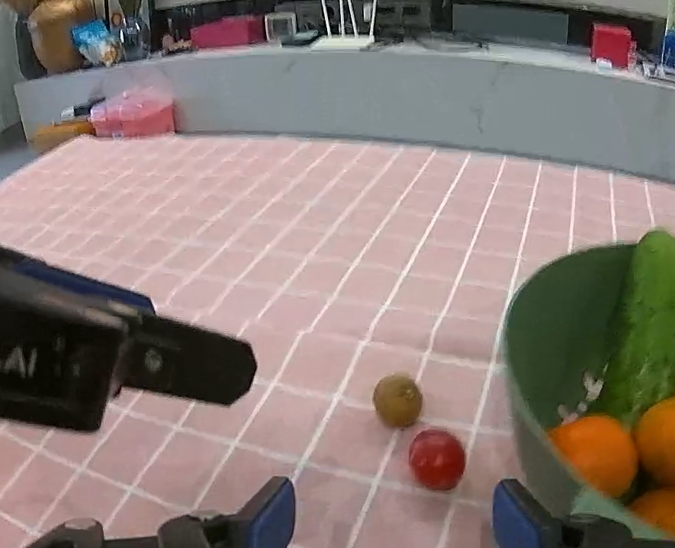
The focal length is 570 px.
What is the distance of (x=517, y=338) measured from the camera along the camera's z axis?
235 millimetres

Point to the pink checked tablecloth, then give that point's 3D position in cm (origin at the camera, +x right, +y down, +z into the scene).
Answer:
(268, 236), at (-5.8, -3.2, 47.7)

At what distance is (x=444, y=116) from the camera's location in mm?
1738

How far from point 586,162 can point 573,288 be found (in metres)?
1.54

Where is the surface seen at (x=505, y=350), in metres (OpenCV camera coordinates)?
(0.064, 0.029, 0.211)

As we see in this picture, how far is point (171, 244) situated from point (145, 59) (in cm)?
189.9

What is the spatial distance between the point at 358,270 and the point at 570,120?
1.43 m

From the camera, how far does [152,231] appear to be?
50.8cm

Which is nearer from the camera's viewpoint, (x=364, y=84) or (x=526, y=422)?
(x=526, y=422)

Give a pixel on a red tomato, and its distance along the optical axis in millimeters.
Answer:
(437, 459), 244 millimeters

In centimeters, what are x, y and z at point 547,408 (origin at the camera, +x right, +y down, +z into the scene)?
(10.6, 6.7, 26.9)

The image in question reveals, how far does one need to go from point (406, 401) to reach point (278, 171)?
1.240 ft

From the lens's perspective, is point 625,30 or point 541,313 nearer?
point 541,313

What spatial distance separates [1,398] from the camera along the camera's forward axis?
0.274ft

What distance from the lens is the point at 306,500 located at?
252mm

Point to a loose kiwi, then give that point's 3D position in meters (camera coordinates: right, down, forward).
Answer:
[398, 401], at (0.030, 0.063, 0.278)

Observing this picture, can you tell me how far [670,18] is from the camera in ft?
4.87

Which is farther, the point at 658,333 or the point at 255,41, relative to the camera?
the point at 255,41

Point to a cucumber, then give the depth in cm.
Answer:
(647, 328), 23.3 cm

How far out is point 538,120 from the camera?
1624mm

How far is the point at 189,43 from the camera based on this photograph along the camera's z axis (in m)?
2.12
